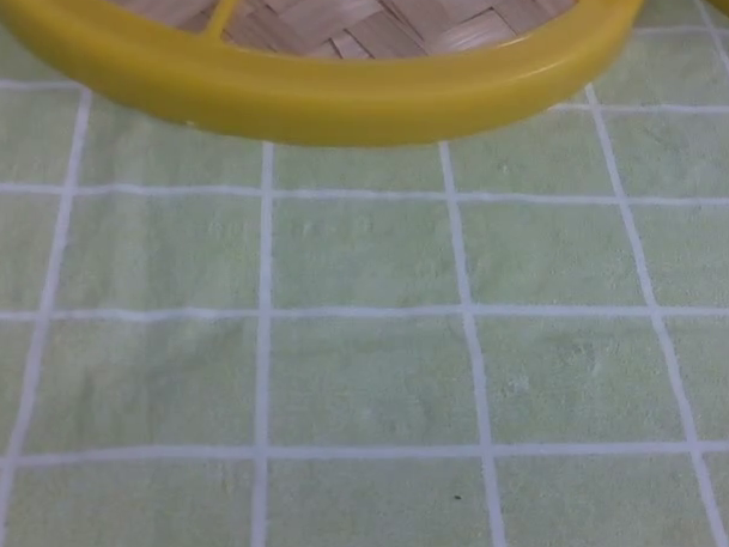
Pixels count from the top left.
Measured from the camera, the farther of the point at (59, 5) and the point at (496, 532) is the point at (59, 5).
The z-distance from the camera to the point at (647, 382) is 25.0 centimetres.
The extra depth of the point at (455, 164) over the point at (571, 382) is 4.5 centimetres.
